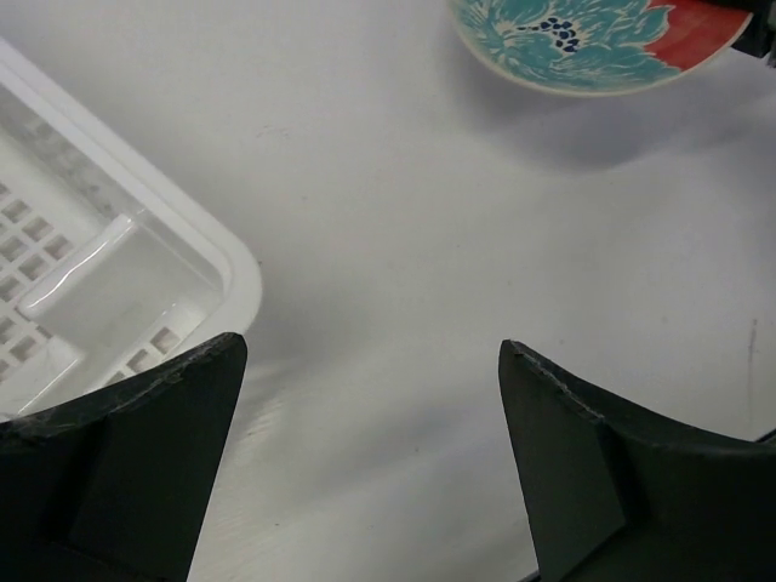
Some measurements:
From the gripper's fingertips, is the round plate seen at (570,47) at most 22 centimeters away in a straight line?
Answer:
No
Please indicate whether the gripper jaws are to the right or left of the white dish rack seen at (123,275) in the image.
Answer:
right
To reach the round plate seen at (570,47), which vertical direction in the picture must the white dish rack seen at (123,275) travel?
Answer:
up
